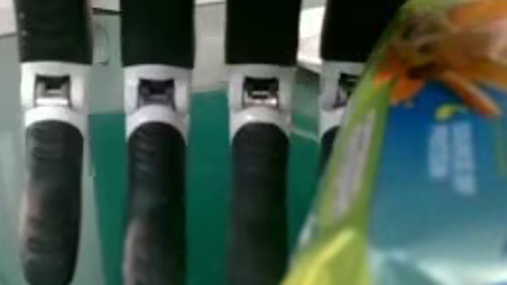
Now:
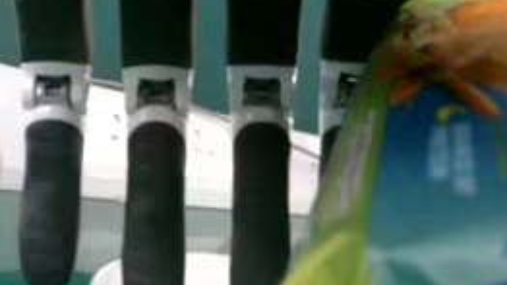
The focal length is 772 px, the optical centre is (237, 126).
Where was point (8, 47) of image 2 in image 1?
out of view
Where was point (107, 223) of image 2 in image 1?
hidden
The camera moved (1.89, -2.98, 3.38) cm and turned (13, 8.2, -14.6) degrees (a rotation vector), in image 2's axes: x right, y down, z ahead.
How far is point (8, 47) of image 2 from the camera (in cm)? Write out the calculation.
Same point in image 1: out of view, so can't triangulate
Depth by eye ≈ 61.3 cm
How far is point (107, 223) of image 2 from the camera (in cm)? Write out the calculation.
Same point in image 1: hidden, so can't triangulate
Depth by eye ≈ 55.1 cm
